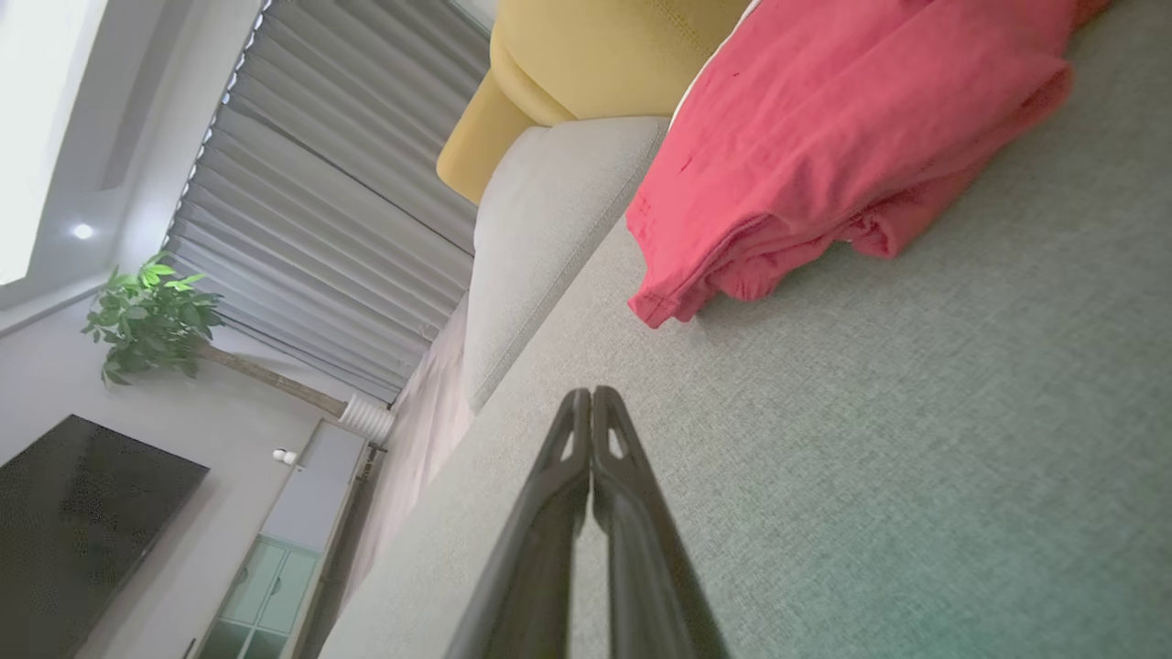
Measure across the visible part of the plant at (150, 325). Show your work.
Physical size ≈ 82.5 cm
Opposite edges: (119, 385), (178, 274)
Apparent size = √((178 - 119)² + (385 - 274)²) = 126 px
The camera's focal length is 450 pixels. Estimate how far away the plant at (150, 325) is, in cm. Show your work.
Depth = focal length × physical size / apparent size = 450 × 82.5 / 126 = 294.6 cm
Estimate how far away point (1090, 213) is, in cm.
12.2
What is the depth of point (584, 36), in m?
0.686
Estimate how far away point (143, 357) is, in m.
2.819
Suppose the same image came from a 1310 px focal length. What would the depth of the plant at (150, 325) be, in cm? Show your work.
Depth = focal length × physical size / apparent size = 1310 × 82.5 / 126 = 857.7 cm
